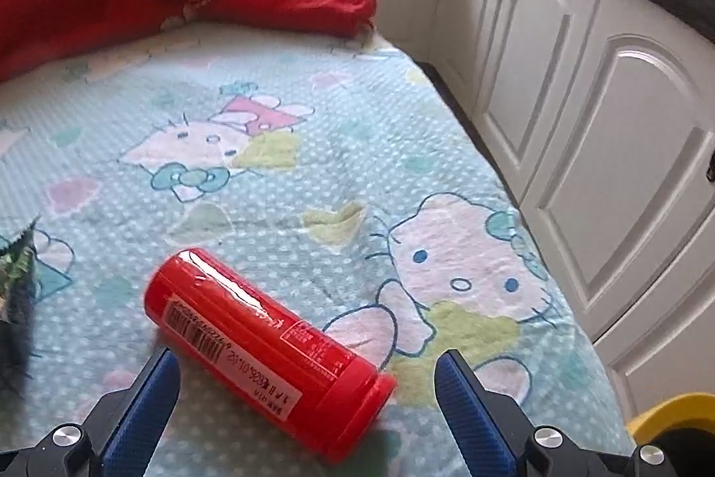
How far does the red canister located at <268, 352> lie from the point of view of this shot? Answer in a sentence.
The camera is separated from the red canister located at <268, 352> by 12.0 centimetres.
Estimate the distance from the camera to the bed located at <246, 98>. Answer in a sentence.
The camera is separated from the bed located at <246, 98> by 26.6 centimetres.
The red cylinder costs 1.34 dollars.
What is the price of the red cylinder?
The red cylinder costs 1.34 dollars.
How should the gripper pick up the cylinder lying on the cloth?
Grip across its middle, gently
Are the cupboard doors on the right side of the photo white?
Yes, the cupboard doors on the right are white.
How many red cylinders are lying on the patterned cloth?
One
